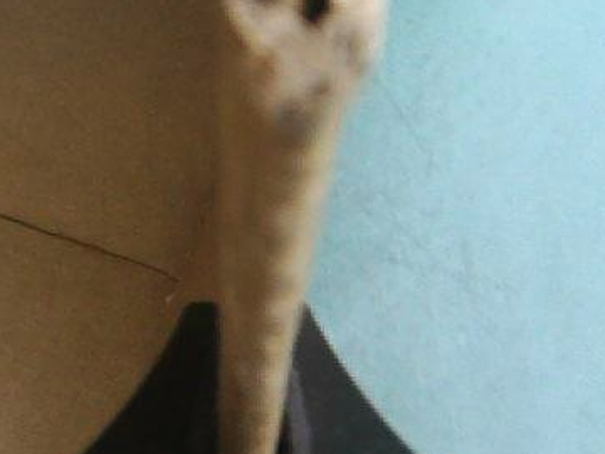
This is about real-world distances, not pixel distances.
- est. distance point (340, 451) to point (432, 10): 21 cm.
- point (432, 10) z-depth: 27 cm.
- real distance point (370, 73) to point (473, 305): 7 cm.
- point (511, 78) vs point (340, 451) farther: Point (511, 78).
